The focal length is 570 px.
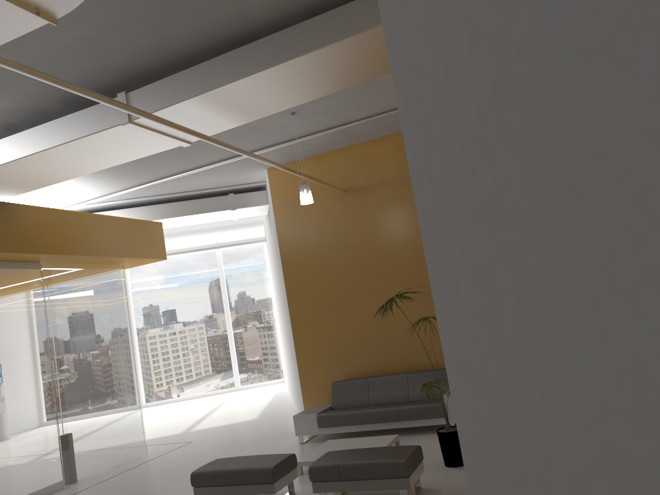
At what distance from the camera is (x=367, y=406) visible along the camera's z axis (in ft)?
28.3

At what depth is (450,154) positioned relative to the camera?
149cm

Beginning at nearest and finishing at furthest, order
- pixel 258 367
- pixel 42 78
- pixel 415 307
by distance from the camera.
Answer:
pixel 42 78
pixel 415 307
pixel 258 367

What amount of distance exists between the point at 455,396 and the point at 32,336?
26.1 ft

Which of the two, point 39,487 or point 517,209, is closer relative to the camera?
point 517,209

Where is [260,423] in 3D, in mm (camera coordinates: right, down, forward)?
(-1319, 3344, 10883)

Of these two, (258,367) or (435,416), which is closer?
(435,416)

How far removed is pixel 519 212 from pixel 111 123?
5.41 meters

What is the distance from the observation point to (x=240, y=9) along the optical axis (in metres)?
4.91

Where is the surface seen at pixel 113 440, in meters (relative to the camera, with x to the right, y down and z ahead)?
(-3.46, 3.08, 9.12)

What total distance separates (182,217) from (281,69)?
21.0ft

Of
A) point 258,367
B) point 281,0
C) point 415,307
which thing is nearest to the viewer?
point 281,0

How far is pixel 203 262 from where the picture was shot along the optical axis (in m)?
17.7

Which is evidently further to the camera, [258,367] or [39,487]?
[258,367]

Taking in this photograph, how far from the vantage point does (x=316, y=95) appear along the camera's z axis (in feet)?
19.3

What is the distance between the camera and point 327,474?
5.43 metres

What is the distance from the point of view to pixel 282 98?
5.82m

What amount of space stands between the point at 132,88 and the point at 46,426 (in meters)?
5.06

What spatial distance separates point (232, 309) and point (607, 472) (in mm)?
17019

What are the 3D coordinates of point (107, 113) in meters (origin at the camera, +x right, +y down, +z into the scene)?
(-2.26, -1.36, 5.79)

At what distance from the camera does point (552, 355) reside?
1122 mm

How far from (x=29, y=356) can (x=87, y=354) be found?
1.04 metres

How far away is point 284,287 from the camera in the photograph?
10038 mm
